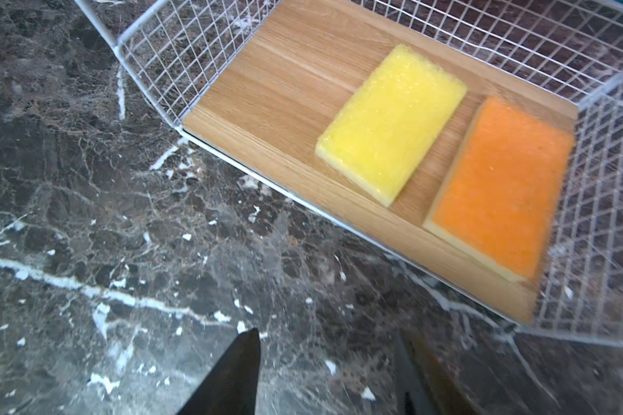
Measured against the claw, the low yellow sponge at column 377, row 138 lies right.
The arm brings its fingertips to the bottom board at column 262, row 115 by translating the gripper 0.049 metres left, 0.038 metres up and 0.166 metres forward.
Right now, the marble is 0.176 metres from the gripper tips.
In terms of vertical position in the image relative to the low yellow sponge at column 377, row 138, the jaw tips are further down.
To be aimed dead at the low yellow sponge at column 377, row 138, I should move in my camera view up.
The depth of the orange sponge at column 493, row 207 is 0.188 metres.
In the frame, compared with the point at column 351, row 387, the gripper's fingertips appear higher.
